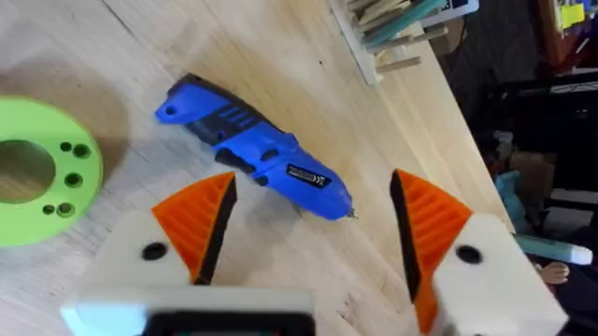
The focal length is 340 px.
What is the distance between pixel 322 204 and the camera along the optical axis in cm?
31.8

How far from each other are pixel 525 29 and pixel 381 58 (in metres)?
3.124

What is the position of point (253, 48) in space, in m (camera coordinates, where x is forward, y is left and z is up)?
(0.318, 0.046, 0.107)

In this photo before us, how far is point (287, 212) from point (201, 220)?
213 mm

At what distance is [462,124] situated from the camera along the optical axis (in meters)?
0.560

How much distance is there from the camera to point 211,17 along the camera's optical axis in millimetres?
292

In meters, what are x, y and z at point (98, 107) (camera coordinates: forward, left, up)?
(0.243, 0.145, 0.039)

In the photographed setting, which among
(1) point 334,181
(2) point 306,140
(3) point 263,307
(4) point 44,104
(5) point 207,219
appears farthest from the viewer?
(2) point 306,140

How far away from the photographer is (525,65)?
2862 mm

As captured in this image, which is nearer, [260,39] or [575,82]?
[260,39]

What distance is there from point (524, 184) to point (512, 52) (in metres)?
1.067

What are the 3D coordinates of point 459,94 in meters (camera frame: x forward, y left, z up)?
(2.189, -1.000, 0.438)

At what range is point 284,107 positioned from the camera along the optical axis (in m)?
0.341

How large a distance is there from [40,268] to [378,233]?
0.344 metres

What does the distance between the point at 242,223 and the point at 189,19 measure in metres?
0.182

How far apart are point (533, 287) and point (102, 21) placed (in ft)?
0.950

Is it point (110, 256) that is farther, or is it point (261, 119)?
point (261, 119)

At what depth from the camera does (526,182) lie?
7.864 feet

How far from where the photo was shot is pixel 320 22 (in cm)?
36.7

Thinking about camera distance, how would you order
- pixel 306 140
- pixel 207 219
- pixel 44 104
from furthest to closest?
pixel 306 140
pixel 44 104
pixel 207 219

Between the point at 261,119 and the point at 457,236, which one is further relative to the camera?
the point at 261,119

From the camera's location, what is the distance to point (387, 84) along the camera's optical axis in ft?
1.437

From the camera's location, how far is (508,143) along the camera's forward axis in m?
2.378
